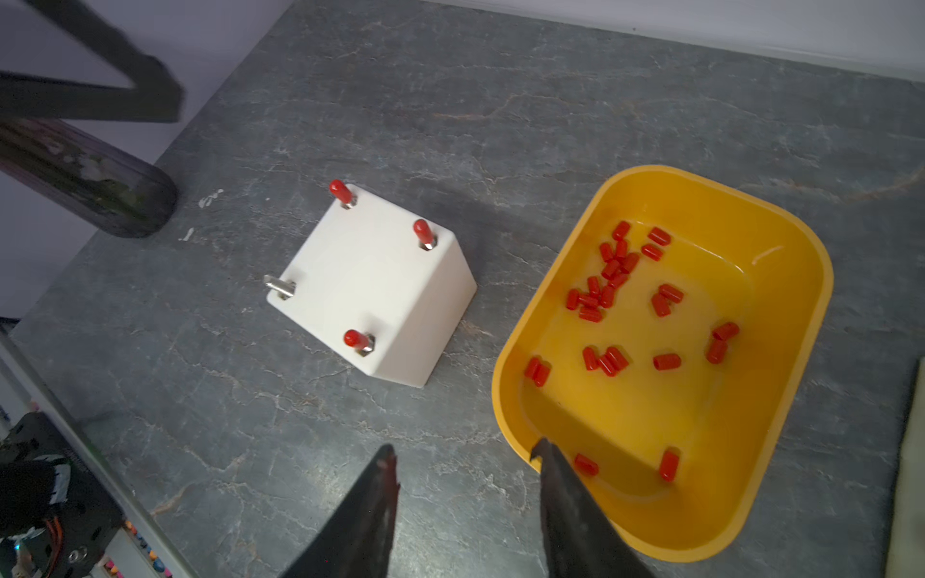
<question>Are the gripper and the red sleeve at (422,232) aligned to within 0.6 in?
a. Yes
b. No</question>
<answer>b</answer>
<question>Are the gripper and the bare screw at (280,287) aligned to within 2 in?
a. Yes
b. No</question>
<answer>b</answer>
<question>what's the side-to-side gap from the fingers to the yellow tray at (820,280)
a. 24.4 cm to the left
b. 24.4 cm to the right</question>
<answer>b</answer>
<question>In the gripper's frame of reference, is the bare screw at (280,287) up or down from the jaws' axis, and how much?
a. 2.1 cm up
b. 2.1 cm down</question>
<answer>b</answer>
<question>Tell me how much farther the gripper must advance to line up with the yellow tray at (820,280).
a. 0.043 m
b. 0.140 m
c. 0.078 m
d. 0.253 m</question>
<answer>b</answer>
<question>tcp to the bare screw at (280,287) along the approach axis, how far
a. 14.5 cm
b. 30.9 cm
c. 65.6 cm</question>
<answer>a</answer>
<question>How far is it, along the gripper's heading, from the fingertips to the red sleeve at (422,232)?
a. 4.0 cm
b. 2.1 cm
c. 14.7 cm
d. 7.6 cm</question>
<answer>c</answer>
